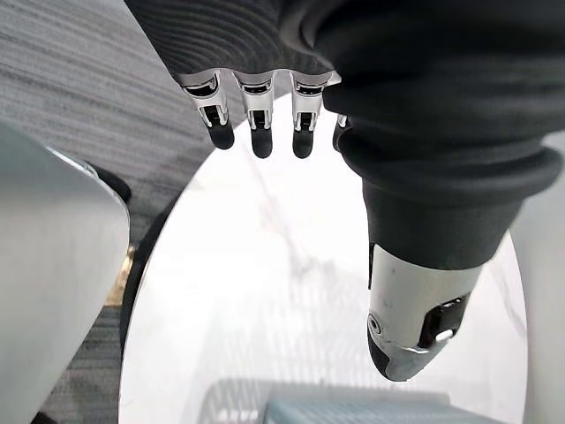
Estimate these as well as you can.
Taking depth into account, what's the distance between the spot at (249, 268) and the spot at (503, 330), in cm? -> 49.9 cm
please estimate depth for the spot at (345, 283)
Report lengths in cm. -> 36.2 cm
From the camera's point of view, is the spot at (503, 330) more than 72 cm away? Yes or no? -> No
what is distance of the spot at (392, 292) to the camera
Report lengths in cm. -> 8.0 cm
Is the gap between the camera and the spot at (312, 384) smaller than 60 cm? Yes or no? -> Yes
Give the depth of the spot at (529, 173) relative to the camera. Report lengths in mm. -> 53 mm
